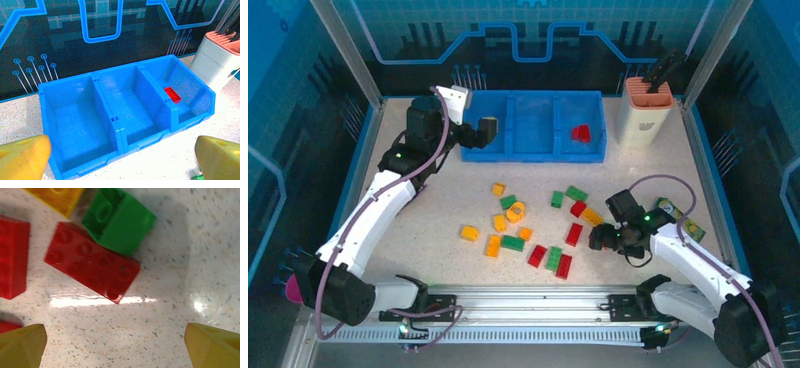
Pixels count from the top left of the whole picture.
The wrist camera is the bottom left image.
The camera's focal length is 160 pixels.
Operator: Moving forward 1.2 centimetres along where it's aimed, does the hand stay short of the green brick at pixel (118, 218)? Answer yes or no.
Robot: yes
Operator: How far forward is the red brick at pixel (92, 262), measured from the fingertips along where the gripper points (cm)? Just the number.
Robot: 2.9
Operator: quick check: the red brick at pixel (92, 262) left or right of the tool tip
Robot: left
